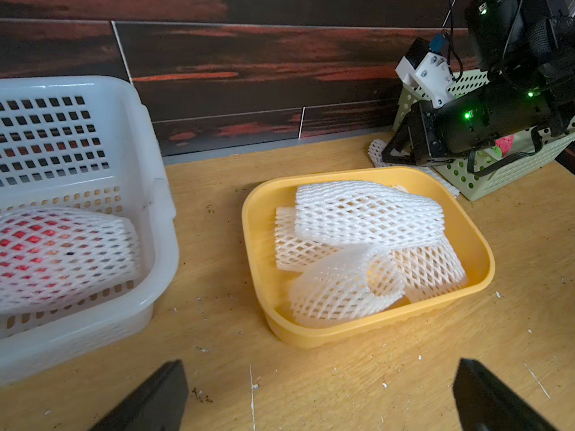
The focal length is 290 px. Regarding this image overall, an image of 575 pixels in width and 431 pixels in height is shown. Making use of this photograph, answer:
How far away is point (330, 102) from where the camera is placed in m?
0.454

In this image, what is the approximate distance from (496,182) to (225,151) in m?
0.403

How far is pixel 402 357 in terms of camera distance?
0.270m

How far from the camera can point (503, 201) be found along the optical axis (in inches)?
16.69

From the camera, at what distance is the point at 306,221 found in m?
0.261

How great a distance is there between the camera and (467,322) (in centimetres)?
29.8

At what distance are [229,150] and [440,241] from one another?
1.023 feet

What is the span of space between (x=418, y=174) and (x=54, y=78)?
15.34 inches

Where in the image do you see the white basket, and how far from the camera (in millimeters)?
(160, 220), 215 millimeters

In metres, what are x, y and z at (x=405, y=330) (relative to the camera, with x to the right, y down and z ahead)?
(0.123, 0.112, 0.287)

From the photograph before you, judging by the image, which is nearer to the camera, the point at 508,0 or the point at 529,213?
the point at 508,0

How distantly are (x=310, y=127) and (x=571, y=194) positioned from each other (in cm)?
46.8

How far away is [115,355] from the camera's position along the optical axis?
0.836ft

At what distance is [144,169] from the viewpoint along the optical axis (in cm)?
24.5

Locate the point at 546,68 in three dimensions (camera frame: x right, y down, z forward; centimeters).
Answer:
(20.9, -11.2, 21.1)

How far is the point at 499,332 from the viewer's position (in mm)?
293

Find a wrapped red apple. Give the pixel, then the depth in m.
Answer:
[22, 256], 0.224 m

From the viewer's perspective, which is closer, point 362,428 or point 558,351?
point 362,428

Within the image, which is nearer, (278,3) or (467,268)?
(467,268)
